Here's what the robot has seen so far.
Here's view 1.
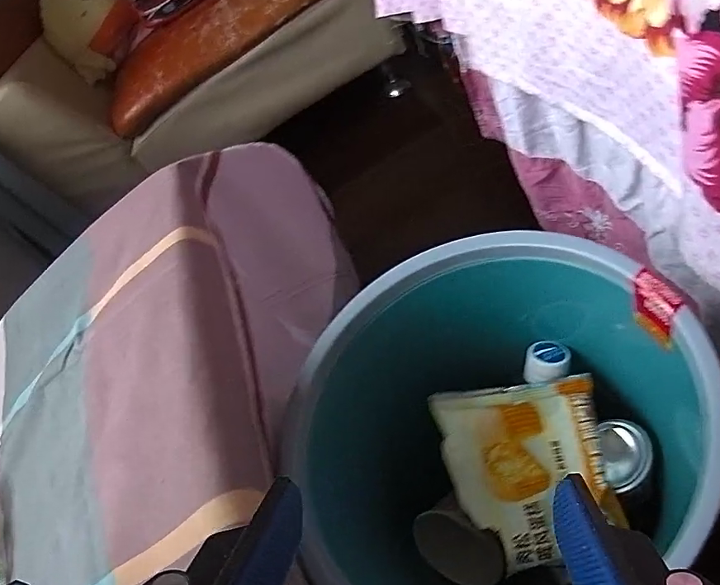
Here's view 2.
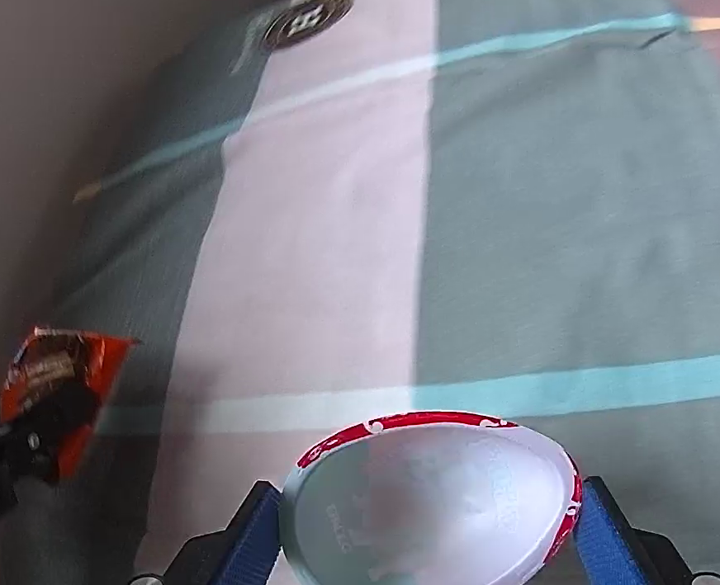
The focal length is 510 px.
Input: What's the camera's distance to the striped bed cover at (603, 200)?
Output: Approximately 7.5 inches
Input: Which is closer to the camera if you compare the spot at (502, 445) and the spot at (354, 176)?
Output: The spot at (502, 445)
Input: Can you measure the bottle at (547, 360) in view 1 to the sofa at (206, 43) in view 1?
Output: Approximately 38.1 inches
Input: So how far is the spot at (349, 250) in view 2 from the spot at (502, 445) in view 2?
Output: Approximately 5.5 inches
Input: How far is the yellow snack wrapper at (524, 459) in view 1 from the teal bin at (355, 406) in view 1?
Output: Approximately 4.3 inches
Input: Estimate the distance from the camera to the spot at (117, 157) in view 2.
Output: Approximately 15.7 inches
